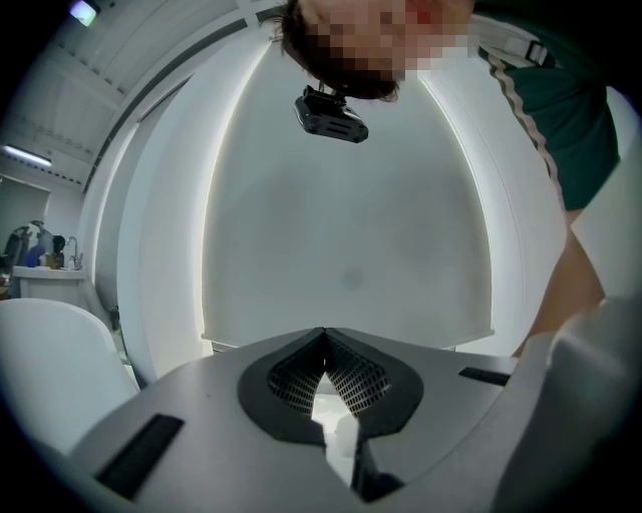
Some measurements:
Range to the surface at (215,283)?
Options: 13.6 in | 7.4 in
13.6 in
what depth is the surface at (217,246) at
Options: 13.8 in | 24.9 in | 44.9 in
13.8 in
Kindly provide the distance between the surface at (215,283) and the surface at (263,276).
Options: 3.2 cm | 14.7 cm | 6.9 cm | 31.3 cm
14.7 cm
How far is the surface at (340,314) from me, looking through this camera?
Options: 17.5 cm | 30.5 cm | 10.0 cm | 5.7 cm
30.5 cm
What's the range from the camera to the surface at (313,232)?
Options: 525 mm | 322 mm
322 mm
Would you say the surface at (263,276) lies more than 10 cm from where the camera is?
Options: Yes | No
Yes
